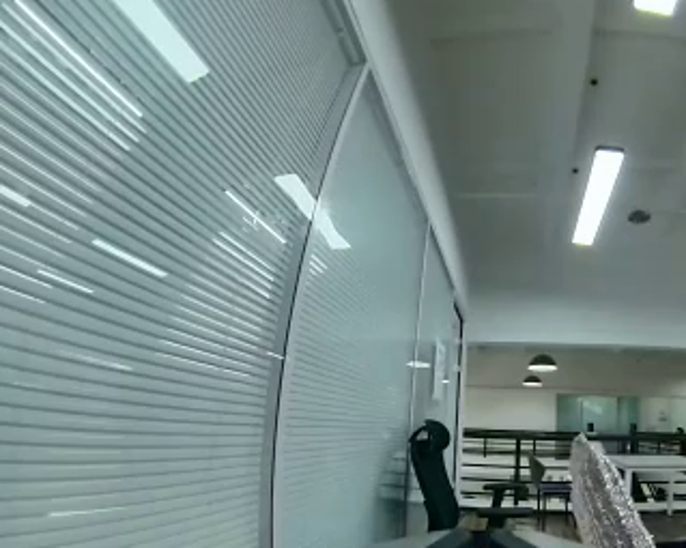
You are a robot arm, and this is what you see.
<question>What is the distance between the camera and the spot at (x=616, y=271)? Measure in metres.</question>
<answer>I'd say 2.9m.</answer>
<question>Which of these two is further from the camera: the spot at (x=560, y=102), the spot at (x=401, y=151)?</question>
<answer>The spot at (x=560, y=102) lies farther out.</answer>
<question>What's the z-distance of the spot at (x=259, y=534) from the camera? Measure in metres.</question>
<answer>Close to 0.6m.</answer>
<question>How much distance separates the camera from the spot at (x=551, y=106)? Measure in metres.</question>
<answer>I'd estimate 2.1m.</answer>
<question>Tell me the distance between the spot at (x=259, y=534) and the spot at (x=523, y=194). Measure in metres.</question>
<answer>I get 3.1m.</answer>
<question>Give me the depth of the spot at (x=456, y=130). Measure in metres.</question>
<answer>About 2.5m.</answer>
